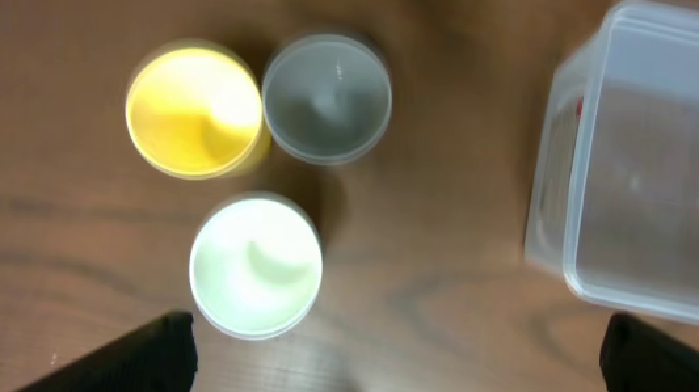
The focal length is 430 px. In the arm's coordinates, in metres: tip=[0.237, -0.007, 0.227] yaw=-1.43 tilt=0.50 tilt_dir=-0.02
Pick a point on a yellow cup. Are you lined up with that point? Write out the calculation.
Yellow cup: at (193, 109)
Going straight down, the gripper lands at: (368, 241)
Gap right in the picture ≈ -0.115 m
Gap up in the picture ≈ 0.090 m
Picture right, in the arm's axes = (cos(yaw), sin(yaw)) = (cos(-1.43), sin(-1.43)) = (0.140, -0.990)
Picture up, in the arm's axes = (-sin(yaw), cos(yaw)) = (0.990, 0.140)
Move = gap right × picture right + gap up × picture up = -0.115 × (0.140, -0.990) + 0.090 × (0.990, 0.140) = (0.073, 0.126) m
New position = tip + move = (0.237, -0.007) + (0.073, 0.126) = (0.310, 0.119) m
Length of the move = √(0.073² + 0.126²) = 0.146 m
Lined up (within 0.02 m)? 0.146 ≥ 0.02, so no
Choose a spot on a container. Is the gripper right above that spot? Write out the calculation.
Container: at (668, 227)
Going straight down, the gripper lands at: (368, 241)
Gap right in the picture ≈ 0.250 m
Gap up in the picture ≈ 0.013 m
Picture right, in the arm's axes = (cos(yaw), sin(yaw)) = (cos(-1.43), sin(-1.43)) = (0.140, -0.990)
Picture up, in the arm's axes = (-sin(yaw), cos(yaw)) = (0.990, 0.140)
Move = gap right × picture right + gap up × picture up = 0.250 × (0.140, -0.990) + 0.013 × (0.990, 0.140) = (0.048, -0.246) m
New position = tip + move = (0.237, -0.007) + (0.048, -0.246) = (0.285, -0.253) m
Length of the move = √(0.048² + (-0.246)²) = 0.251 m
Lined up (within 0.02 m)? 0.251 ≥ 0.02, so no
